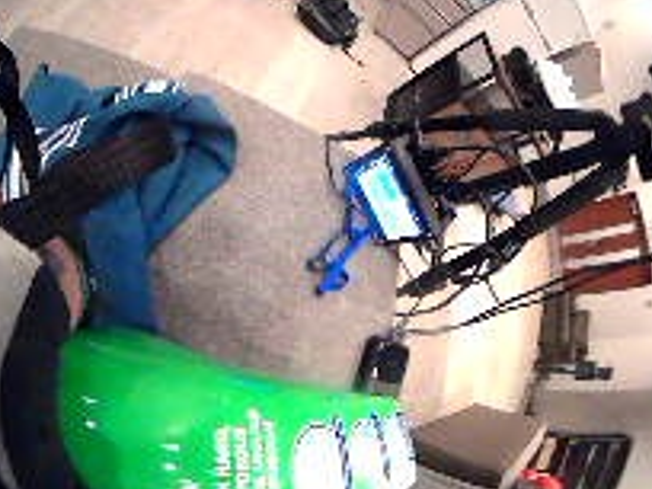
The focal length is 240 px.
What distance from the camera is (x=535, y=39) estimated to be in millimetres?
927

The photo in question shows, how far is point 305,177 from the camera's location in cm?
31.1

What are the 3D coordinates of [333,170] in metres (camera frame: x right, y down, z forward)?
(0.010, -0.105, 0.334)

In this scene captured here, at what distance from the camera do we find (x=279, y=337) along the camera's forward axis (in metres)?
0.264

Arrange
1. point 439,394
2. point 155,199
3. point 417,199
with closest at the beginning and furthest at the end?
point 155,199 < point 417,199 < point 439,394

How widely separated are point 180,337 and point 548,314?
3670 millimetres

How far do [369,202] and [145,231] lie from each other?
0.268 meters

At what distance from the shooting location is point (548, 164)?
0.784 ft

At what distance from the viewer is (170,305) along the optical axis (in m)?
0.213

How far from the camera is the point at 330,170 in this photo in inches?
12.84

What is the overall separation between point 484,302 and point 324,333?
1.624 m

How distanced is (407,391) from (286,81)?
1.619m

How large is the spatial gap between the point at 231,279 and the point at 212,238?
48 mm

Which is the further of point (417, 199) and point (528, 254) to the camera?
point (528, 254)

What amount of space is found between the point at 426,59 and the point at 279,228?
2188 millimetres

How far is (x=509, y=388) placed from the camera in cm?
152.9

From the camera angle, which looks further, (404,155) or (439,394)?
(439,394)

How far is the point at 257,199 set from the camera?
0.275m

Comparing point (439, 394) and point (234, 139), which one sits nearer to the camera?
point (234, 139)

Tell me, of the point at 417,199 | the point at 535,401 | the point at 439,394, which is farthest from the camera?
the point at 535,401

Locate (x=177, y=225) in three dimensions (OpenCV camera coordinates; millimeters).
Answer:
(-150, -17, 223)

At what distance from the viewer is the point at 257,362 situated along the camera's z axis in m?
0.246

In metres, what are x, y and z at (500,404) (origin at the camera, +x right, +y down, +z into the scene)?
(1.327, 1.313, 1.397)
